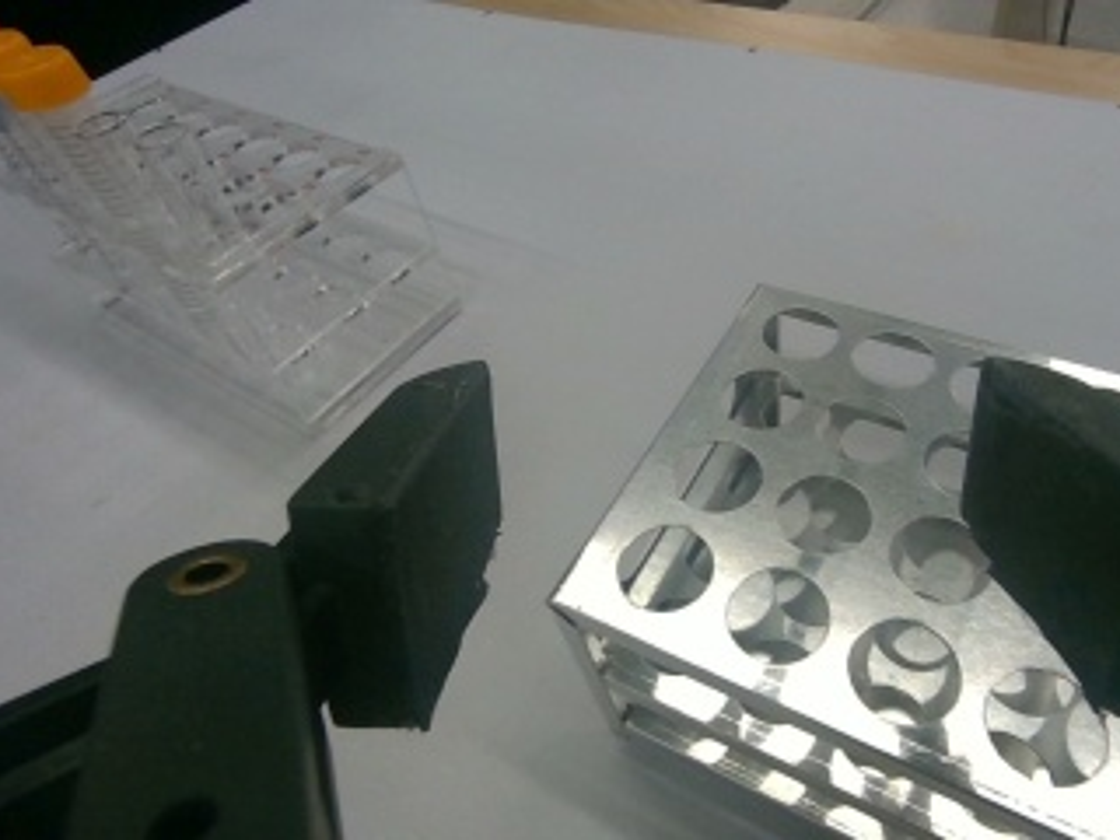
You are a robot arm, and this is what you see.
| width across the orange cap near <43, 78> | 2.0 centimetres |
